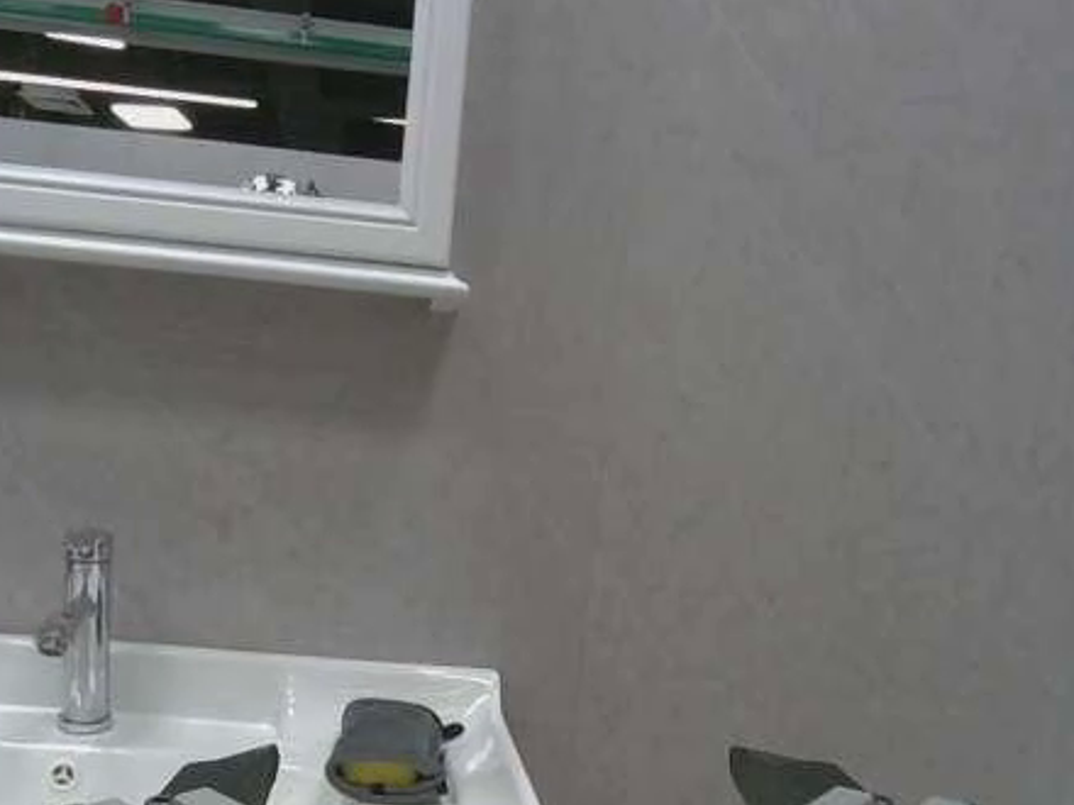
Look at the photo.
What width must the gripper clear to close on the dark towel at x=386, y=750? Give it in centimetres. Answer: 9.9 cm
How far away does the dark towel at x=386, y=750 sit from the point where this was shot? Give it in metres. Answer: 0.812 m
